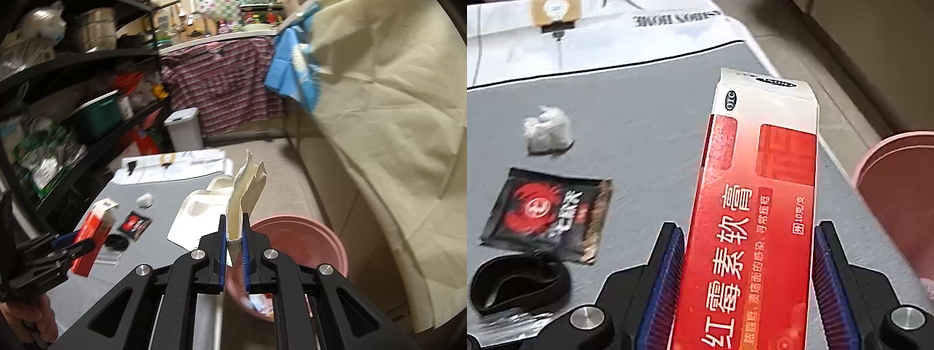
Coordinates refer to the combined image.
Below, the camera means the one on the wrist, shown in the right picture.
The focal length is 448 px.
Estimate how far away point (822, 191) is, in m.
0.338
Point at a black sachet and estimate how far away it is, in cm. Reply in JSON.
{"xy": [547, 216], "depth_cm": 29.3}
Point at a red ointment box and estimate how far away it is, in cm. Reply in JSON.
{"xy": [746, 267], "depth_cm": 11.0}
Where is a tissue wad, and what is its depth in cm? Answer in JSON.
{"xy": [547, 130], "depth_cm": 33.8}
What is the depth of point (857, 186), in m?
0.420
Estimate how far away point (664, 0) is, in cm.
53.9
